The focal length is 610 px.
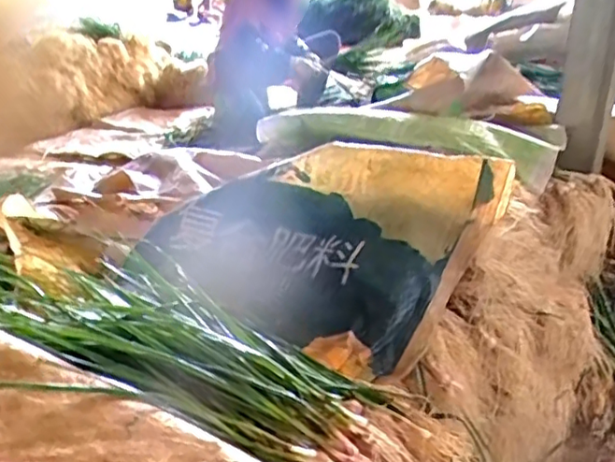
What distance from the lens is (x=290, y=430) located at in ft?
1.85

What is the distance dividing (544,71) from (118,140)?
172.2 centimetres

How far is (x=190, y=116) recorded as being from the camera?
2.81 m

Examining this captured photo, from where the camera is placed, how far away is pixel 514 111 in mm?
1159

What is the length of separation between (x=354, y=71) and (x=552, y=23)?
35.30 inches

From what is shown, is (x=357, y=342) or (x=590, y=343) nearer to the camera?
(x=357, y=342)

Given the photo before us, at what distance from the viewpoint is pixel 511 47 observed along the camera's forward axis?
257.4 centimetres

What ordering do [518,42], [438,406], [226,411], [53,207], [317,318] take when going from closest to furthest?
1. [226,411]
2. [438,406]
3. [317,318]
4. [53,207]
5. [518,42]

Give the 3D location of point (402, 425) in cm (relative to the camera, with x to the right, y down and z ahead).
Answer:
(9.3, 19.0, 59.9)

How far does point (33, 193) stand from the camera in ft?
6.89

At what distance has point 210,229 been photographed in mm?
945

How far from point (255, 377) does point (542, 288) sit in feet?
1.70

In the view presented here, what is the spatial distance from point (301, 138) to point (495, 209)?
44.3 cm

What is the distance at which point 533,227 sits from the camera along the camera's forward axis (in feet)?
2.98

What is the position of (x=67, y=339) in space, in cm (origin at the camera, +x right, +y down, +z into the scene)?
(-23.7, 10.7, 60.5)

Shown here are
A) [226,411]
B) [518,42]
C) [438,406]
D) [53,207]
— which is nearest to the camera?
[226,411]

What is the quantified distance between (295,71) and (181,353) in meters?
2.05

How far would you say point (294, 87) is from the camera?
2.60 metres

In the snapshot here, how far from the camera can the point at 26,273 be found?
118.0cm

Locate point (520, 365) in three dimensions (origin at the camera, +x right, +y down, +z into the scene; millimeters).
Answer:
(293, 185, 845)

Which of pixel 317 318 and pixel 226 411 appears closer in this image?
pixel 226 411

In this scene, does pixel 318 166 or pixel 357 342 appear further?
pixel 318 166

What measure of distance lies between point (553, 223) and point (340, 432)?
56.1cm
